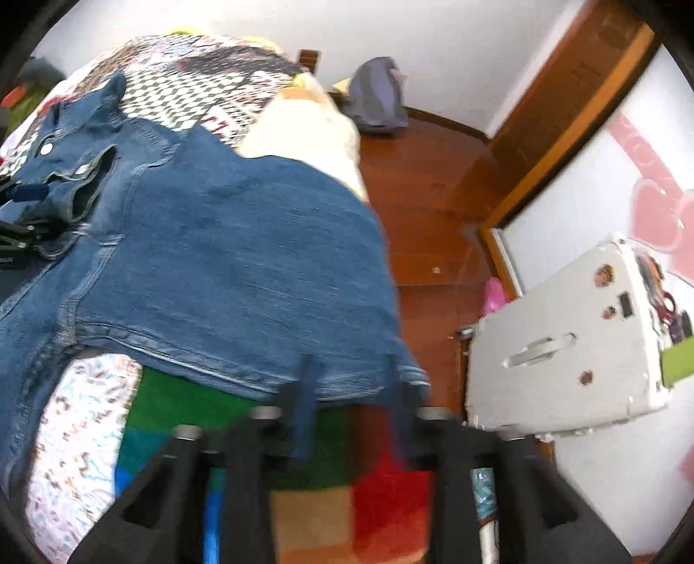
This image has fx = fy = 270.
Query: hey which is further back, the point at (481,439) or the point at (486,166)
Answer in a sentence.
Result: Comparing the point at (486,166) and the point at (481,439), the more distant object is the point at (486,166).
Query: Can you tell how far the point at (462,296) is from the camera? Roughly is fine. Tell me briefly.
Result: The camera is separated from the point at (462,296) by 934mm.
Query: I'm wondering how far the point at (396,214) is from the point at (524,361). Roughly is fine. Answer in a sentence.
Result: The point at (396,214) lies at a distance from the point at (524,361) of about 721mm.
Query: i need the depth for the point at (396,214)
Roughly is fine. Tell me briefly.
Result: Measured from the camera, the point at (396,214) is 1019mm away.
